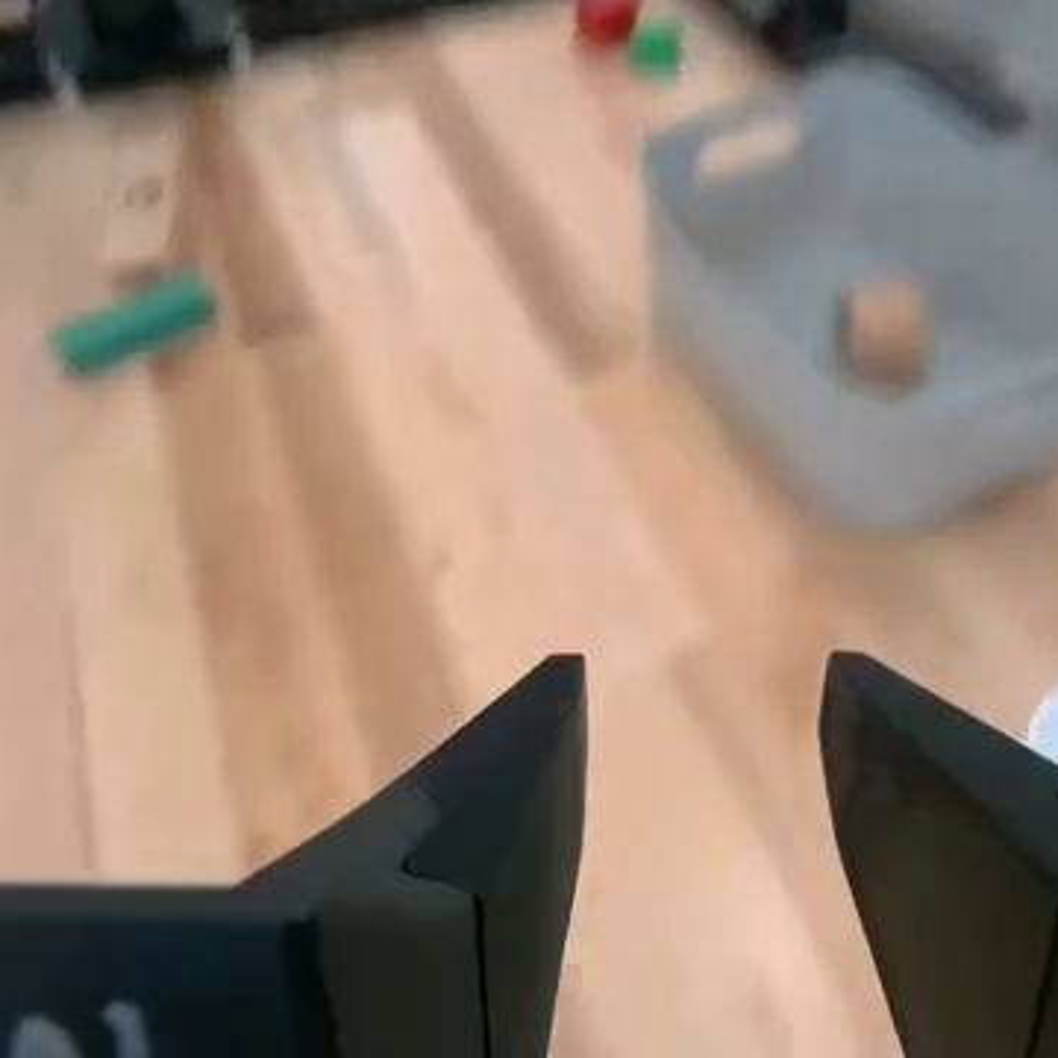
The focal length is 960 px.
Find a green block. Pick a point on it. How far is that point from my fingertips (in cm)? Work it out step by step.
Where the fingertips would meet: pixel (708, 694), depth ~ 10.9 cm
Green block: pixel (166, 312), depth ~ 44.4 cm
Ahead = object depth - fingertip depth = 44.4 - 10.9 = 33.5 cm
Right of the fingertips ~ -22.1 cm
Down from the fingertips ~ -12.1 cm
Total distance = sqrt(ahead**2 + right**2 + down**2) = sqrt(33.5**2 + (-22.1)**2 + (-12.1)**2) = 41.9 cm
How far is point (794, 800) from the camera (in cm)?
31.0
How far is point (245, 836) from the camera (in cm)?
30.4
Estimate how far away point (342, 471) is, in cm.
39.9
